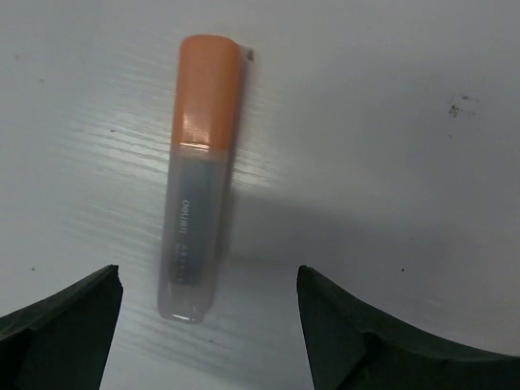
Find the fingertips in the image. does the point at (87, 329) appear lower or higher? lower
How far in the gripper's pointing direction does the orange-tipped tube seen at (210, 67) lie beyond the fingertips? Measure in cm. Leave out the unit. 5.3
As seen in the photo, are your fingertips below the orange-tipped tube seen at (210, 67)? yes
